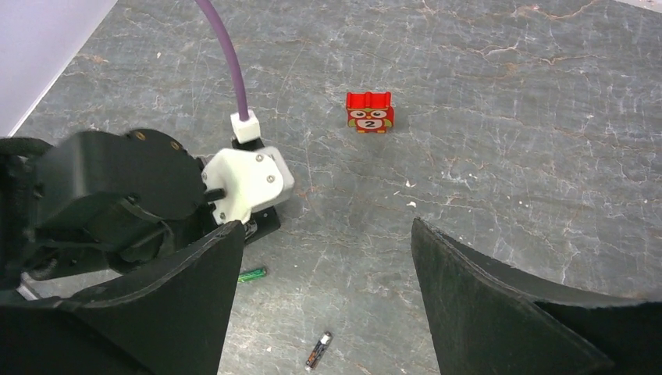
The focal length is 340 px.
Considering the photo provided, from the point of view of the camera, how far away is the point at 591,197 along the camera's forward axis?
1.195 feet

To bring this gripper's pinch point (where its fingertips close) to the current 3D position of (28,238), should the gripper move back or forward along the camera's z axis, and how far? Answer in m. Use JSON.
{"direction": "forward", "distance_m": 0.021}

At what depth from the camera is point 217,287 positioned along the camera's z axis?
0.12 metres

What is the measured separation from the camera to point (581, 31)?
1.364 ft

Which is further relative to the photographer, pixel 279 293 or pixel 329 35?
pixel 329 35

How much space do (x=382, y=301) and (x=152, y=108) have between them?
1.402ft

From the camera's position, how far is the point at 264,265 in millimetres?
409

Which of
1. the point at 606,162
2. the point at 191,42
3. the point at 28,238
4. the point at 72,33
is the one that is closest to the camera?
the point at 28,238

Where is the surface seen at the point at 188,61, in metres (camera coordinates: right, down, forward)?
(-0.216, -0.194, 0.515)

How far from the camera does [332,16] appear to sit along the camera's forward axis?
489 millimetres

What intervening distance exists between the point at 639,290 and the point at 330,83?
41.3 cm

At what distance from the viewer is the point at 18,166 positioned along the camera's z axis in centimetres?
18.7

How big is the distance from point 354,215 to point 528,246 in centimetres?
19.3

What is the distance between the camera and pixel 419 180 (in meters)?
0.40

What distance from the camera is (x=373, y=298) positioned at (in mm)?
376

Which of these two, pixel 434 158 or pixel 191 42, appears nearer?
pixel 434 158

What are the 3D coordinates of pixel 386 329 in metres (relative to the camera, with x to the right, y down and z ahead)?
(0.062, 0.154, 0.365)

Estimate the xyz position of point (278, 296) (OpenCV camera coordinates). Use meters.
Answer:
(-0.060, 0.127, 0.396)

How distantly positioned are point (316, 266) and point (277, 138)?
0.17m

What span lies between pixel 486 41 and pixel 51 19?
2.320ft

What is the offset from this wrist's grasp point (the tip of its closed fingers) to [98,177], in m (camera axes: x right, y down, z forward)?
(-0.109, -0.022, 0.011)

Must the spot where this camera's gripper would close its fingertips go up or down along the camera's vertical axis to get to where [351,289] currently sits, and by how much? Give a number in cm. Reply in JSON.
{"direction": "down", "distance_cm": 9.8}

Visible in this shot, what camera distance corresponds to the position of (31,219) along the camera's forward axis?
0.563 feet

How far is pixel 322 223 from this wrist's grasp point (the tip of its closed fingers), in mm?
261

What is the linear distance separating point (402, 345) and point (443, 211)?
0.15 metres

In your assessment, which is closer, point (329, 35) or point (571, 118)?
point (571, 118)

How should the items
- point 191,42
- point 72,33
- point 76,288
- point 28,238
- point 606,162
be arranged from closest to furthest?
point 28,238 < point 606,162 < point 76,288 < point 191,42 < point 72,33
